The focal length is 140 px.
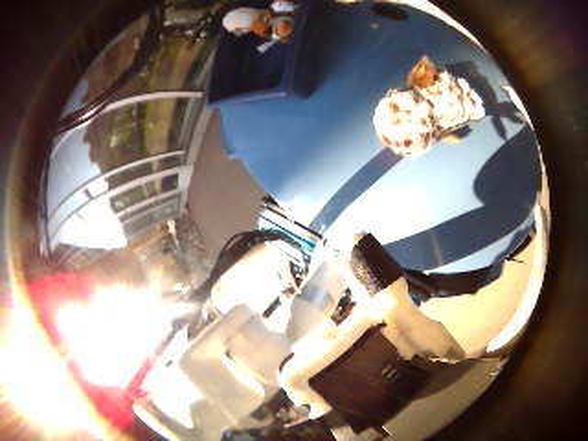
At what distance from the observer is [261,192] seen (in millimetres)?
1440

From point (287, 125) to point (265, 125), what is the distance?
66 millimetres

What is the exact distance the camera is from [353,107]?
180mm

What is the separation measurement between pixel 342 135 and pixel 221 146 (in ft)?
6.102

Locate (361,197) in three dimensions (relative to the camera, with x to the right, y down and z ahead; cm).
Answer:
(12.2, -3.6, 23.8)

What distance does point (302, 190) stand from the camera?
0.997 feet

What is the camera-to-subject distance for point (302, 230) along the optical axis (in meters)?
0.407

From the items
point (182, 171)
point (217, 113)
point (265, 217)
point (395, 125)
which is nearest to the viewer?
point (395, 125)

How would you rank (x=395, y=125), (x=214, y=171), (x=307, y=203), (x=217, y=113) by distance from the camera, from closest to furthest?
(x=395, y=125) < (x=307, y=203) < (x=217, y=113) < (x=214, y=171)

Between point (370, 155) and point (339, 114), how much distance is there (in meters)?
0.088

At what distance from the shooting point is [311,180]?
0.282 meters

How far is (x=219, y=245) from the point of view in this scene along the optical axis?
2.823 meters

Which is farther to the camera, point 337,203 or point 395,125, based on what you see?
point 337,203

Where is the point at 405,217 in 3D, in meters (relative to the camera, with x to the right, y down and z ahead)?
(0.194, 0.001, 0.202)

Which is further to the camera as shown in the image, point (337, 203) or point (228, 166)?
point (228, 166)

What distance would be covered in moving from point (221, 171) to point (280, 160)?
180.6cm

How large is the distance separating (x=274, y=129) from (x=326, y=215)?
0.224m

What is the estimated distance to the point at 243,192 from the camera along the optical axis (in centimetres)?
161.9

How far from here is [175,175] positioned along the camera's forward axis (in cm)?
239.0

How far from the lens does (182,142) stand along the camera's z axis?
5.562ft

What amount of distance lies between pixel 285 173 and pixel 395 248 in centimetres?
28.3

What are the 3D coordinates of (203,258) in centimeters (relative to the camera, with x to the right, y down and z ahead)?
(-303.0, 137.6, 404.7)

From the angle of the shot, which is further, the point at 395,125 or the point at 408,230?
the point at 408,230
